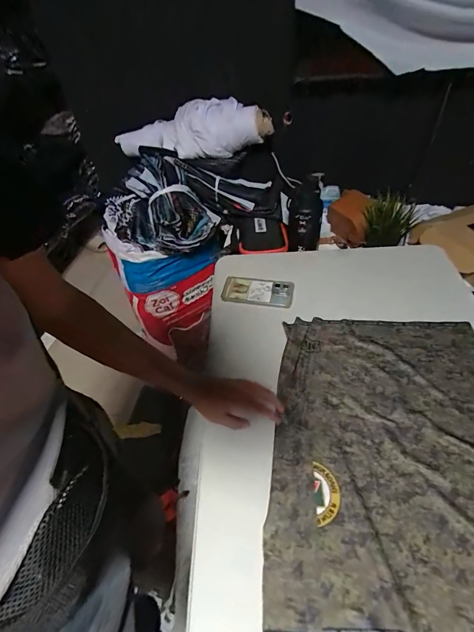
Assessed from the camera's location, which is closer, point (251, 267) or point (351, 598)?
point (351, 598)

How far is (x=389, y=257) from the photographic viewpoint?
2.947ft

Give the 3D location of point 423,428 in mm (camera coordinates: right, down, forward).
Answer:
(317, 192, 569)

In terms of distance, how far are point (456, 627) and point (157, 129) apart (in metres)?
1.239

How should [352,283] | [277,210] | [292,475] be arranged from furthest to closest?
[277,210]
[352,283]
[292,475]

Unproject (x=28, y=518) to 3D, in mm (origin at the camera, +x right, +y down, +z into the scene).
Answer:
(-180, 175, 289)

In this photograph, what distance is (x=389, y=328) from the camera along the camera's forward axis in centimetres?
71.5

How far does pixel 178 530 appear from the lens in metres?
1.049

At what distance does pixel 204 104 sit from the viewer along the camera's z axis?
95.6 centimetres

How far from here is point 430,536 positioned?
47.2cm

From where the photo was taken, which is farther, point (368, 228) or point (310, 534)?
point (368, 228)

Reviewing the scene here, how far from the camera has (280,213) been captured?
101.0cm

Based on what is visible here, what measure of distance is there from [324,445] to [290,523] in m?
0.132

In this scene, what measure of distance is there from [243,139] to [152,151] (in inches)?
10.86

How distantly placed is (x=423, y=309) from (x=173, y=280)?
2.559 ft

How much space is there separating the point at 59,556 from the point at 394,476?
0.470 meters

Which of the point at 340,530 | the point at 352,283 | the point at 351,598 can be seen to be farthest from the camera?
the point at 352,283

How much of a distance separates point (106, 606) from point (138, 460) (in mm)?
1028

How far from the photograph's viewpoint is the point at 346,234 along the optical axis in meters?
1.076

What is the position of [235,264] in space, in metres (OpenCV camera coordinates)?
(-0.003, -0.151, 0.972)

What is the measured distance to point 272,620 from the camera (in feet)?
1.383

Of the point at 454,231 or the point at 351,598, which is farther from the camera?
the point at 454,231

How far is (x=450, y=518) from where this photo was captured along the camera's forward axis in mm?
479
